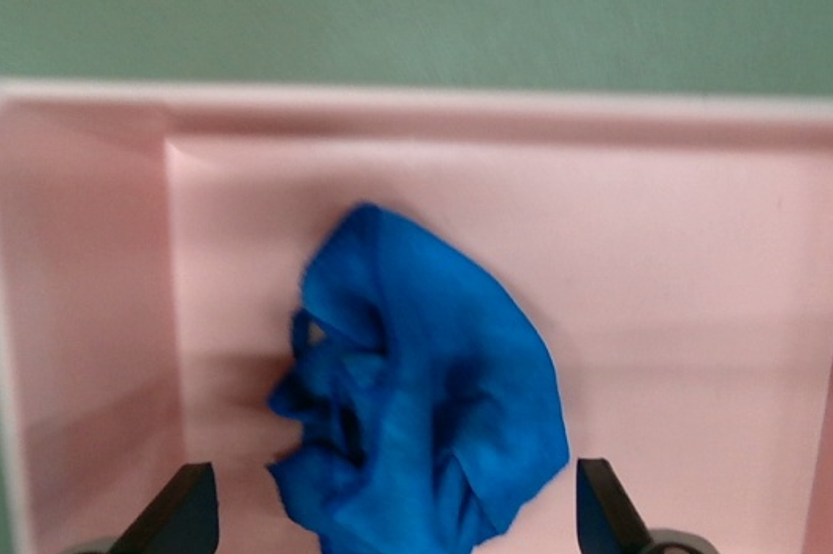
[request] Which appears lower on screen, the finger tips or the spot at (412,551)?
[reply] In the shot, the spot at (412,551) appears lower than the finger tips.
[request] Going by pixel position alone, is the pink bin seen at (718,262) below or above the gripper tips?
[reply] In the frame, the pink bin seen at (718,262) is above the gripper tips.
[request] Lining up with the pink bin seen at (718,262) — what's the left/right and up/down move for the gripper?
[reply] Translate 13.7 cm to the right and 4.2 cm up.
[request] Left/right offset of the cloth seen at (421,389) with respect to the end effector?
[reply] Roughly 0.6 cm to the right.
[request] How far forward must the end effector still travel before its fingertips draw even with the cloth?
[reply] 6.8 cm along the approach axis.
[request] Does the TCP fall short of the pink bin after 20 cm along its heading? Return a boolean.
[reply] False
